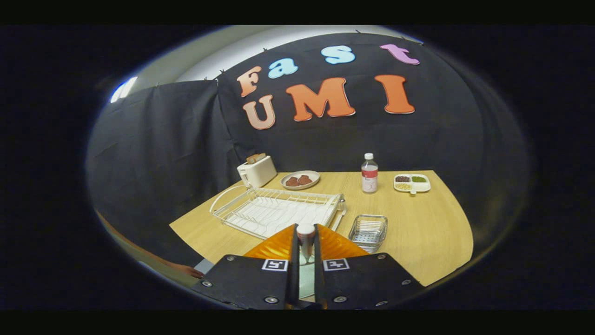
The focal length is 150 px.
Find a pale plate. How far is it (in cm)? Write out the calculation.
Pixel: (313, 175)
Edges: (281, 184), (319, 175)
Span in the image = √((319 - 281)² + (184 - 175)²) = 39 px
True span ≈ 19.9 cm
Distance from the camera = focal length × true span / span in the image = 150 × 19.9 / 39 = 76.5 cm
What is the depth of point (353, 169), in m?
0.778
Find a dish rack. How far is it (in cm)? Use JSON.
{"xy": [265, 210], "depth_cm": 58.4}
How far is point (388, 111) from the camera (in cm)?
57.5
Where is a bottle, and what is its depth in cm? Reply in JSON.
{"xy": [368, 166], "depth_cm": 49.3}
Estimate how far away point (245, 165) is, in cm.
78.1
